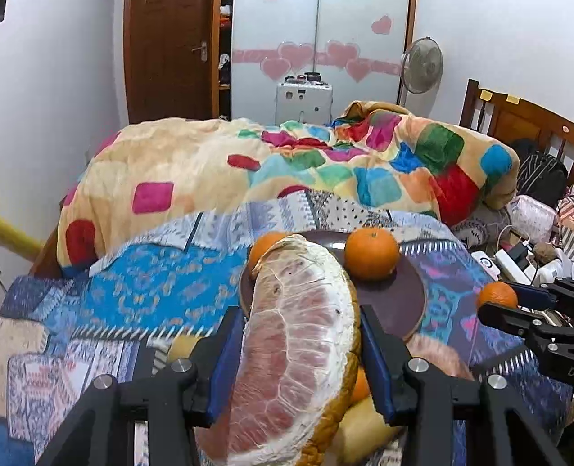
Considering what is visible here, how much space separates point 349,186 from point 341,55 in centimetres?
174.2

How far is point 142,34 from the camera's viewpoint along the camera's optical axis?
1.787 m

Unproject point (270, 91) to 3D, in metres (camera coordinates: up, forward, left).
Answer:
(1.056, 1.875, 0.134)

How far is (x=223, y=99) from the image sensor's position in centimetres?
188.9

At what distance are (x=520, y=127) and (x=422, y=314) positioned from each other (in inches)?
57.84

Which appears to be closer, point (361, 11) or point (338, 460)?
point (338, 460)

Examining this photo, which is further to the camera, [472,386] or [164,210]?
[164,210]

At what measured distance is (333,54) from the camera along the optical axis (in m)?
1.769

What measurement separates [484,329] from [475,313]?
25 millimetres

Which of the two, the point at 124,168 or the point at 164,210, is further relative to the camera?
the point at 124,168

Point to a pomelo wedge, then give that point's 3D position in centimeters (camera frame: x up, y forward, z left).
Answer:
(296,357), at (-4.6, 9.4, -0.3)

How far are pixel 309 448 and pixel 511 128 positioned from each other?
1678 mm

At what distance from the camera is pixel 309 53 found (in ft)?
5.743

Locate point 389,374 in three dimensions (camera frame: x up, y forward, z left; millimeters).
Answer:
(-42, 71, -30)

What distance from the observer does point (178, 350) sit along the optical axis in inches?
7.84

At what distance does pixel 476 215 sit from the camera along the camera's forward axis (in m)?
0.657

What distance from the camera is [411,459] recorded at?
41 mm

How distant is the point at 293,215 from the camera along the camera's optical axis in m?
0.490
